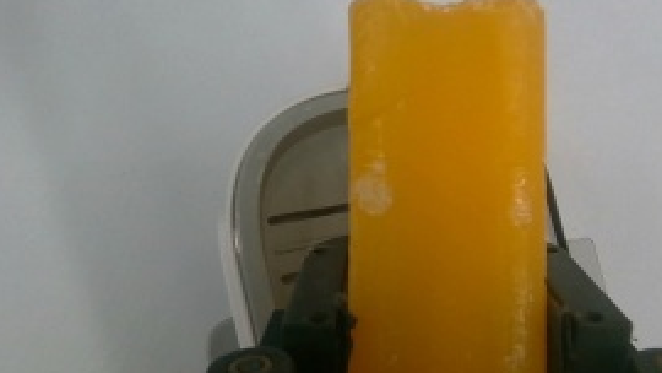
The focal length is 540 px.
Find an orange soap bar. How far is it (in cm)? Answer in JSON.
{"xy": [447, 256], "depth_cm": 8.0}
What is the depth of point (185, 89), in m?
0.186
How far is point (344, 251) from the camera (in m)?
0.106
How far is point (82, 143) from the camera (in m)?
0.183
